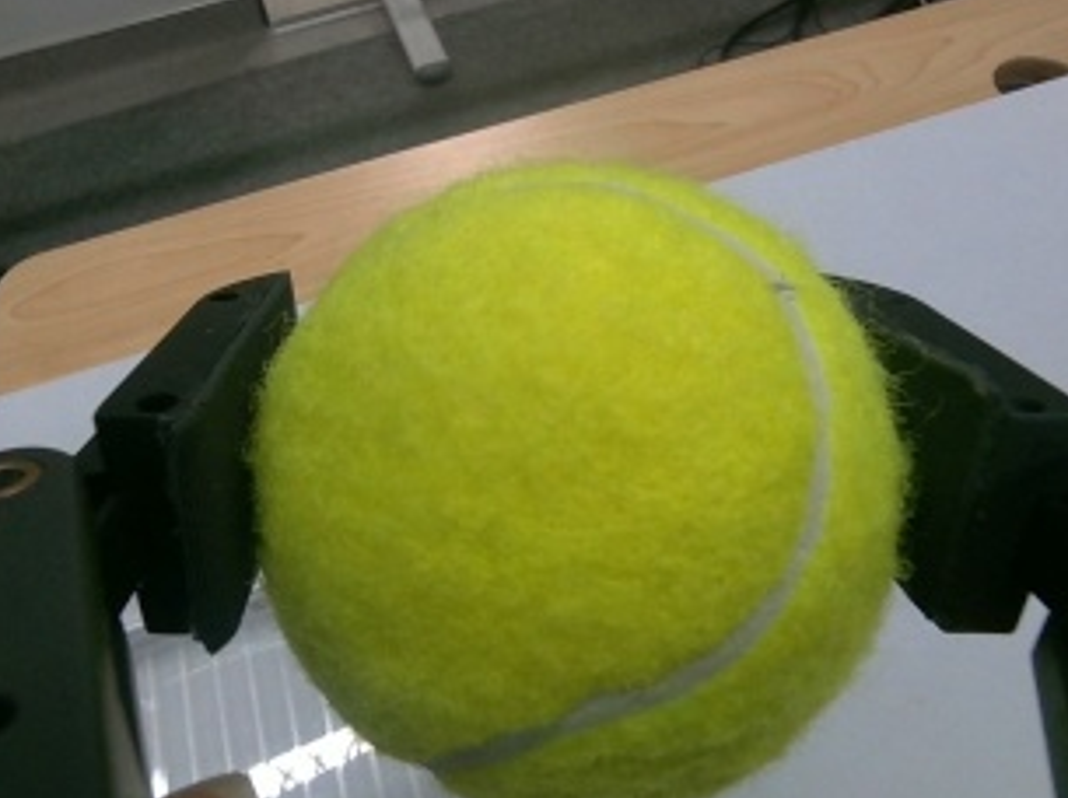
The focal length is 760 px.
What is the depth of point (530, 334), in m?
0.071
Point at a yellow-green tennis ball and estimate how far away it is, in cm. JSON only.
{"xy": [579, 467], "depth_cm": 6.9}
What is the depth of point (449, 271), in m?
0.077
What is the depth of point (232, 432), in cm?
8.6
